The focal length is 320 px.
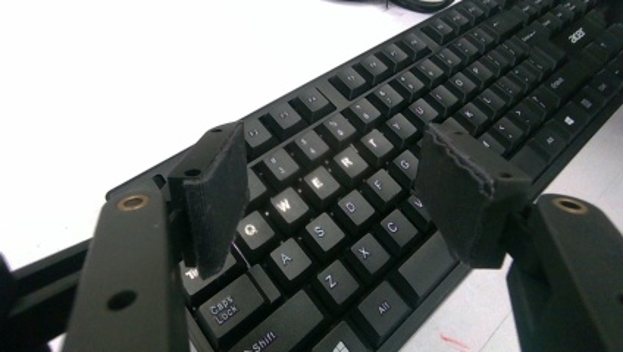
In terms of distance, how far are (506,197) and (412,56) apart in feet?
0.495

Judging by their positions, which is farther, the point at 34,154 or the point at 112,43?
the point at 112,43

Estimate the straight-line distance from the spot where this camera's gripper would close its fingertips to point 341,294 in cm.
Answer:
5.6

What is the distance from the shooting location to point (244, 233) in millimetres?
133

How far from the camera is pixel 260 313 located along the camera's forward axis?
124 mm

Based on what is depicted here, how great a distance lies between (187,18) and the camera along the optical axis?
223 mm

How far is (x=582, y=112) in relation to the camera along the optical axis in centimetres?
19.4

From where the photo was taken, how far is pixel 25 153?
0.525 ft

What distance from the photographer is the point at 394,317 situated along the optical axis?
0.126 meters

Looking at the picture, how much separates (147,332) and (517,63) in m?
0.252

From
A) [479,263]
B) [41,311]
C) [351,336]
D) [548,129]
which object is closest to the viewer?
[41,311]

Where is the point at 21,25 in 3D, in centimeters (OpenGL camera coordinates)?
(-18.3, 9.5, -20.0)

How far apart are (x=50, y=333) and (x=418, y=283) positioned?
12.1cm

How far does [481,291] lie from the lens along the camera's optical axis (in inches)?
6.05

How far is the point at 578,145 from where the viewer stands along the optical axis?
7.33 inches

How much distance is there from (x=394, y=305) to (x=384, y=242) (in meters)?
0.027

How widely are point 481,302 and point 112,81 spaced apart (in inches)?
9.21

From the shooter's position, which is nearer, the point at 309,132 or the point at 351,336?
the point at 351,336

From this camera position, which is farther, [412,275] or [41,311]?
[412,275]

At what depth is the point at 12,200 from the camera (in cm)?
14.9

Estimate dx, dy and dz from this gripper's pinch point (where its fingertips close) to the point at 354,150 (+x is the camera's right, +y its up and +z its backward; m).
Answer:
(0.017, 0.009, -0.057)

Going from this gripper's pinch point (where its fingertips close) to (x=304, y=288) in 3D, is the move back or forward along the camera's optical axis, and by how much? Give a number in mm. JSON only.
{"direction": "forward", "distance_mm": 21}

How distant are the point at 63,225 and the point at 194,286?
0.077 m

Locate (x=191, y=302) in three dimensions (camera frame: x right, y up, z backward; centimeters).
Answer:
(-4.6, -4.8, -12.1)

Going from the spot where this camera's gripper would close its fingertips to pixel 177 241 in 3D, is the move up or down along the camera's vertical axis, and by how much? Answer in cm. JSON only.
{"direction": "down", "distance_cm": 2.0}

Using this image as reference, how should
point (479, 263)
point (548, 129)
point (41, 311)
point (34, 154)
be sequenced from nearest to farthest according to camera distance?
point (41, 311) < point (479, 263) < point (34, 154) < point (548, 129)

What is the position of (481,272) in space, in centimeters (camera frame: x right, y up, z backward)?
(8.5, -4.8, -15.8)
